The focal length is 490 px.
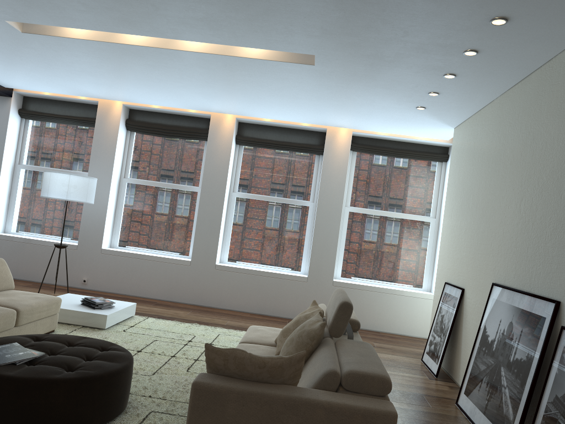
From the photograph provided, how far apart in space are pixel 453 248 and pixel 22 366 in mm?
4686

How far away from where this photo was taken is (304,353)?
2.48 meters

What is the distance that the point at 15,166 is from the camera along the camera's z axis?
8.23 meters

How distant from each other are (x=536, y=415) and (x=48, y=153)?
25.9 ft

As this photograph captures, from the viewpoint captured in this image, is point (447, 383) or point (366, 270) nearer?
point (447, 383)

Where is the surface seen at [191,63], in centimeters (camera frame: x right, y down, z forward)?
(-98, -159, 526)

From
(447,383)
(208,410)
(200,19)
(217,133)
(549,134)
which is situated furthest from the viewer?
(217,133)

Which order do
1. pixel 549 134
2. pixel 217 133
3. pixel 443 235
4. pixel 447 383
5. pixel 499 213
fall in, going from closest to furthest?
pixel 549 134, pixel 499 213, pixel 447 383, pixel 443 235, pixel 217 133

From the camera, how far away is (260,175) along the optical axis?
8.03 metres

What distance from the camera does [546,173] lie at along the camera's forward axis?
12.3 feet

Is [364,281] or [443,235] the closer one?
[443,235]

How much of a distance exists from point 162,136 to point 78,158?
1.50 m

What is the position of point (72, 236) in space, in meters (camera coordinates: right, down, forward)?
(-3.49, 0.40, 8.13)

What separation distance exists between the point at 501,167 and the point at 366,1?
2.25m

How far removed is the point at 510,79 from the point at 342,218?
3811mm

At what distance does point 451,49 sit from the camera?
13.1 ft

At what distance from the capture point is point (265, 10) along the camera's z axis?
3.71 meters

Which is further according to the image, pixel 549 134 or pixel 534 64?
pixel 534 64

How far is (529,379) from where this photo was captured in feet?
11.0

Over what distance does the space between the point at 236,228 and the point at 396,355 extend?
3.26m

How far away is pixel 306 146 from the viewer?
7835 millimetres

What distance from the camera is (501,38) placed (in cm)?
365

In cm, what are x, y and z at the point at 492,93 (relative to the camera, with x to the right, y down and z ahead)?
(211, -119, 491)
